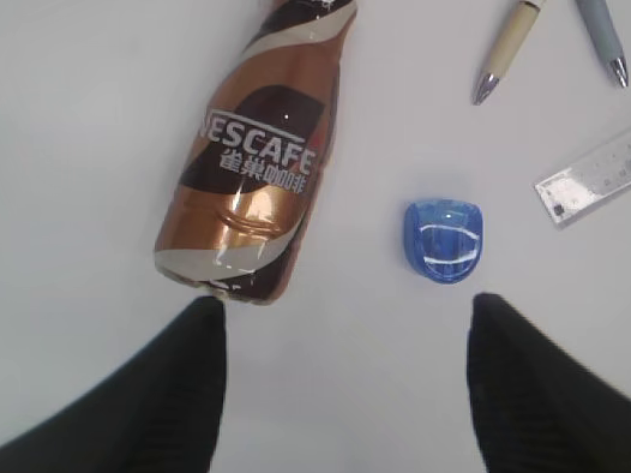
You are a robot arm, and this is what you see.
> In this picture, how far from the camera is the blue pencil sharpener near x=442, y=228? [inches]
Looks like 11.2 inches.
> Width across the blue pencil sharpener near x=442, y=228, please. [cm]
About 3.7 centimetres, judging by the image.
